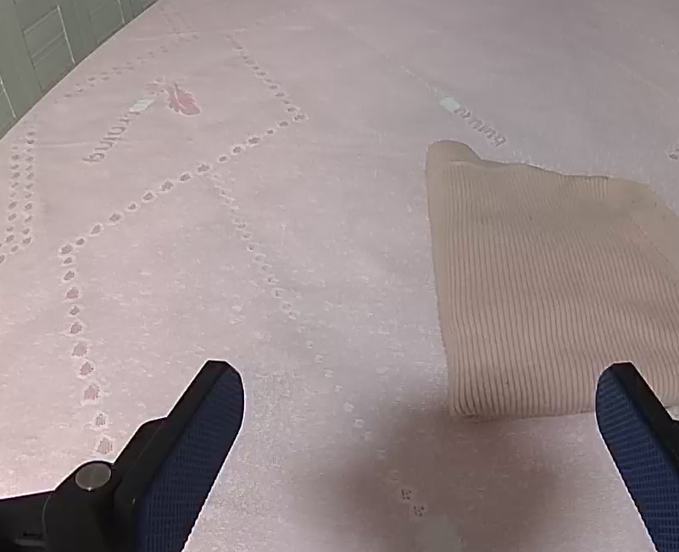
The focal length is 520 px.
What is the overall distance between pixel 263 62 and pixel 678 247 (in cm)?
67.2

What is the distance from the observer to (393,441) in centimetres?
36.1

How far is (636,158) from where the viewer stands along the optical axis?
0.56 metres

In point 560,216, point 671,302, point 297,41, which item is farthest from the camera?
point 297,41

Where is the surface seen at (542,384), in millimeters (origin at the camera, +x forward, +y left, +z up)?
(329, -133, -75)

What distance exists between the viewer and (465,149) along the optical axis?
510 millimetres

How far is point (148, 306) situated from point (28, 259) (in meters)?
0.20

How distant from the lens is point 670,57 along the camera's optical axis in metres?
0.77

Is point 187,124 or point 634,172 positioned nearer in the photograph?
point 634,172

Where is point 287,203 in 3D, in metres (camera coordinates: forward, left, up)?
(0.551, 0.055, 0.076)

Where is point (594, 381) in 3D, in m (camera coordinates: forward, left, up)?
(0.319, -0.169, -0.074)

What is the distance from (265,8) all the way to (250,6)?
47mm

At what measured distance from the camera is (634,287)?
34.9cm

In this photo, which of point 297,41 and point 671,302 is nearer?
point 671,302

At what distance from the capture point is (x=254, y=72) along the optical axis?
0.77 m

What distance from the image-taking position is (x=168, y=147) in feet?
2.12

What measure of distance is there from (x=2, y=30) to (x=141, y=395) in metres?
1.64

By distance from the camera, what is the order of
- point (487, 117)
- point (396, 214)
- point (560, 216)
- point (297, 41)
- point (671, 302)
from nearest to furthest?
point (671, 302) → point (560, 216) → point (396, 214) → point (487, 117) → point (297, 41)

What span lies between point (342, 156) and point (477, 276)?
277mm

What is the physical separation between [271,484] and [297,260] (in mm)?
218

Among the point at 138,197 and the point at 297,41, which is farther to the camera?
the point at 297,41

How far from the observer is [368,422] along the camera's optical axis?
0.38m

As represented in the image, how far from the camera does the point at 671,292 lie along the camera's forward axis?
1.117 feet
